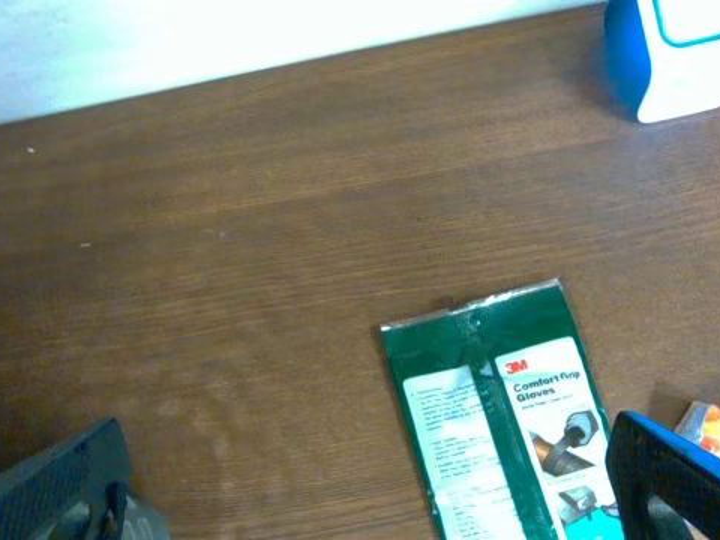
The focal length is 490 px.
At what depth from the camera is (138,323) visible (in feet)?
1.348

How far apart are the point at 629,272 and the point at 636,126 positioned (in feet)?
0.447

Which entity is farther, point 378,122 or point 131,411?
point 378,122

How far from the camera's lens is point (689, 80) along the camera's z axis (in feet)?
1.223

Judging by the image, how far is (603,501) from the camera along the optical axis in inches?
12.20

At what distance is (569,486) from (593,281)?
0.155 metres

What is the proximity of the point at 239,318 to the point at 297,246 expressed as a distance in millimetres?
77

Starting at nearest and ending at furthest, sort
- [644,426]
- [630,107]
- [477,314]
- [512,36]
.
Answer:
[644,426] → [477,314] → [630,107] → [512,36]

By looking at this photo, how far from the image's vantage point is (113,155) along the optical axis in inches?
18.53

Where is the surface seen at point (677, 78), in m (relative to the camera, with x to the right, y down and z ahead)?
(0.248, -0.149, 0.371)

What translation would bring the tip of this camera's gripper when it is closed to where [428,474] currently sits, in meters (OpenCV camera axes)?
(0.047, 0.110, 0.244)

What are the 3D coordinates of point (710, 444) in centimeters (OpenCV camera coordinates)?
(22.7, 11.3, 30.7)

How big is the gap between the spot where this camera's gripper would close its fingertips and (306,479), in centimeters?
28.9

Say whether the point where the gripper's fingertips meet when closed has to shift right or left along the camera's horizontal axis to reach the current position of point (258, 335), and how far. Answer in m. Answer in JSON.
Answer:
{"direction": "left", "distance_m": 0.083}

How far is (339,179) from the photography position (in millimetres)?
434

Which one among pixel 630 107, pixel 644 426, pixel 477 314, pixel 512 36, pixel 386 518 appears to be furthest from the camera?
pixel 512 36

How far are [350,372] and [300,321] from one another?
0.191 feet

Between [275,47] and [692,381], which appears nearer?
[692,381]

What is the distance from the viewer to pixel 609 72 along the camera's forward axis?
0.438m

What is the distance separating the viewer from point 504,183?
1.359ft

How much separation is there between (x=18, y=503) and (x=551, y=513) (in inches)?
12.76

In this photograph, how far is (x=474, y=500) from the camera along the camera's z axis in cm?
32.5

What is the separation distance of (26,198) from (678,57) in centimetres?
57.8

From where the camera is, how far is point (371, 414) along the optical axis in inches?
14.38

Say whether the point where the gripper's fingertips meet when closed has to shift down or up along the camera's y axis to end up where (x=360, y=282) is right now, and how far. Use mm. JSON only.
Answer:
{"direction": "up", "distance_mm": 24}

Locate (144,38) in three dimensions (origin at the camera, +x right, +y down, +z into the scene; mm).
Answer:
(-191, -206, 434)

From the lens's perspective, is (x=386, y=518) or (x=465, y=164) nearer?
(x=386, y=518)
